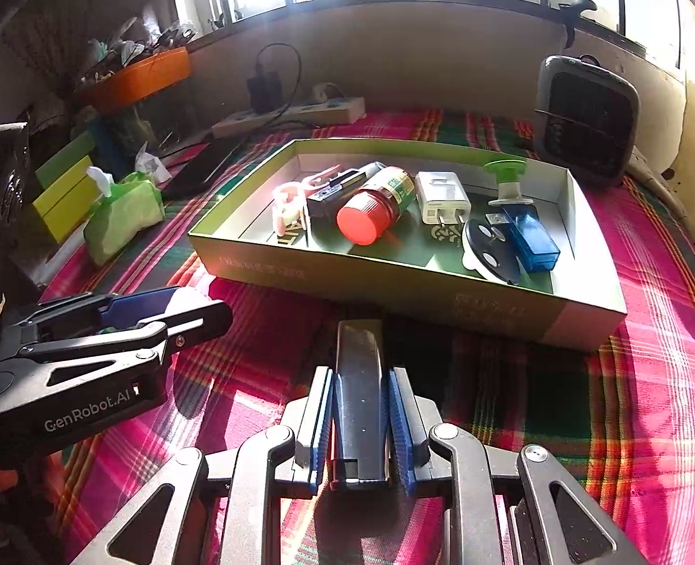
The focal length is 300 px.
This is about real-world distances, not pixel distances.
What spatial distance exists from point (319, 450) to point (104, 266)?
11.70 inches

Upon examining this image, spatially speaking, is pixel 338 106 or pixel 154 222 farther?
pixel 338 106

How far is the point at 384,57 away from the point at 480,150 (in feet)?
1.027

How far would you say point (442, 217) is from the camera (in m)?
0.186

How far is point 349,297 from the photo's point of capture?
0.149 metres

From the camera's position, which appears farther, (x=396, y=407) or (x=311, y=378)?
(x=311, y=378)

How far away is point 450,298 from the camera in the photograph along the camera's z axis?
12.4 cm

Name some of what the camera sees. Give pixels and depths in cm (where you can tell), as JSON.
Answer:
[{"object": "white plug", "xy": [443, 199], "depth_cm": 17.9}, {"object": "orange tray", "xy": [136, 78]}, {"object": "green box", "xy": [311, 276], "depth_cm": 14.7}, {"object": "dark flat bar", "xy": [359, 349], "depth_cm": 12.4}, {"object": "blue stick", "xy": [531, 238], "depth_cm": 15.3}]

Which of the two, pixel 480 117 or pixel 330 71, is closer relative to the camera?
pixel 480 117

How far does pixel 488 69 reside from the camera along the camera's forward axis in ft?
1.079

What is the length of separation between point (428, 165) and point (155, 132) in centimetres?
54.4

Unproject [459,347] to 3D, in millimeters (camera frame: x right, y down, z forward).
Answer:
(53, 30, 131)

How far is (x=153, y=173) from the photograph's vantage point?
339 millimetres

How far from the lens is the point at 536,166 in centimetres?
18.7

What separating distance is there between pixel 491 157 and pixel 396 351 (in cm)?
17.1

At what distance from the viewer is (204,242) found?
0.520 ft

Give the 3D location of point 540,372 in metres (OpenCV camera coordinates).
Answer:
(0.091, 0.041, 0.115)

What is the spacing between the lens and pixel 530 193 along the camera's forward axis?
0.204 m
